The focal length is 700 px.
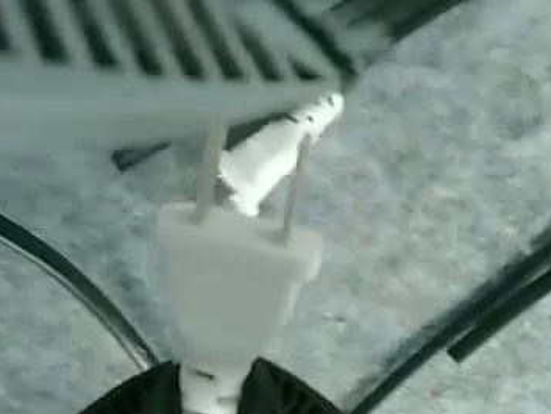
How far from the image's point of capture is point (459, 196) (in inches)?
7.69

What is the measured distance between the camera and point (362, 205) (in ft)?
0.631

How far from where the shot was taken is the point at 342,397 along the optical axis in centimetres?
19.5

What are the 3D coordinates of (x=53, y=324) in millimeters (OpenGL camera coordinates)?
(-59, -31, -184)

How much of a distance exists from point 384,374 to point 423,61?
86 millimetres

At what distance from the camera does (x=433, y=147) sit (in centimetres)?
19.4

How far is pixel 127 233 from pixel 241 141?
0.128 ft

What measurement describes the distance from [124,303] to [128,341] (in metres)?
0.010

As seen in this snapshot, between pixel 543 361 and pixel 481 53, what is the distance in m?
0.088

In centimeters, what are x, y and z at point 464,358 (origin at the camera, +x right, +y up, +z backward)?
(5.3, -4.3, -19.7)

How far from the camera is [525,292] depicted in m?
0.197

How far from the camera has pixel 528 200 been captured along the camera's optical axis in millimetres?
198

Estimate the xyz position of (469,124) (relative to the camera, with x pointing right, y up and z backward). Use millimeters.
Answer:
(53, 22, -195)

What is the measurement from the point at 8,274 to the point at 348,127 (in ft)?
0.320

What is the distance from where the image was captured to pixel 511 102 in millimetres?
196

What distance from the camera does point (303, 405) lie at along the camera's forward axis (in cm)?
11.4

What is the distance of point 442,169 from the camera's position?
0.637 feet

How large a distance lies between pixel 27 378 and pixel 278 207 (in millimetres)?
81
